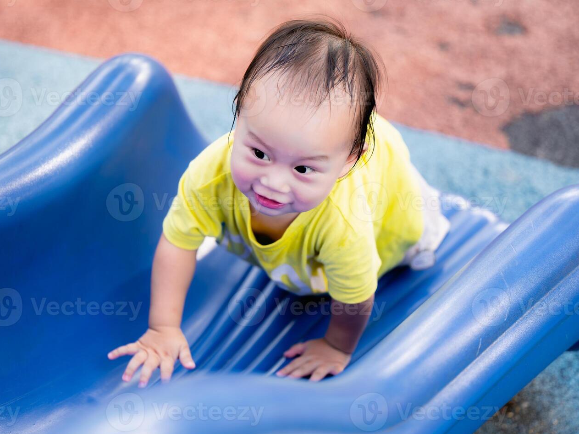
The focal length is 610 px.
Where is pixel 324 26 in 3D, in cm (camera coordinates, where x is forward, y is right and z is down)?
(63, 4, -20)

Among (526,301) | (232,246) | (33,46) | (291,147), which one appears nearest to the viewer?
(291,147)

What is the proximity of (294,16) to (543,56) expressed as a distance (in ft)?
2.65

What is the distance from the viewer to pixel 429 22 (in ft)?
6.72

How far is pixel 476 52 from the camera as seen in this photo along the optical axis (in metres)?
1.92

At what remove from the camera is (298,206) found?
0.64m

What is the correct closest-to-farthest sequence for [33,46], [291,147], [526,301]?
[291,147] → [526,301] → [33,46]

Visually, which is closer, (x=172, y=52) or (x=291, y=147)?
(x=291, y=147)

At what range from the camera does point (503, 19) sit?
2.06m

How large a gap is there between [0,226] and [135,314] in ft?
0.78

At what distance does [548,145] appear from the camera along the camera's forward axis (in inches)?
63.4

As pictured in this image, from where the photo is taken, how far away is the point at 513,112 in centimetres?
173

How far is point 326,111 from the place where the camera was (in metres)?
0.58

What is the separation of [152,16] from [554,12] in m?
1.37

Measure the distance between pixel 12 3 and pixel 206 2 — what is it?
0.65m

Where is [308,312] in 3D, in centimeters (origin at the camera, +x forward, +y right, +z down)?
(94, 3, 15)

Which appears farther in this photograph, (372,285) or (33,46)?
(33,46)

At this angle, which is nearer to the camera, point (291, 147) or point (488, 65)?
point (291, 147)

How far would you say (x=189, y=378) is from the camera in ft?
2.24

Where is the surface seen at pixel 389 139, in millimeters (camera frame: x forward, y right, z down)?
(815, 134, -104)

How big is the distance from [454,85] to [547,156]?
371 mm

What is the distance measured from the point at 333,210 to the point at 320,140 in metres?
0.14

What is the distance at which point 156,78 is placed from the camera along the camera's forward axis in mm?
952
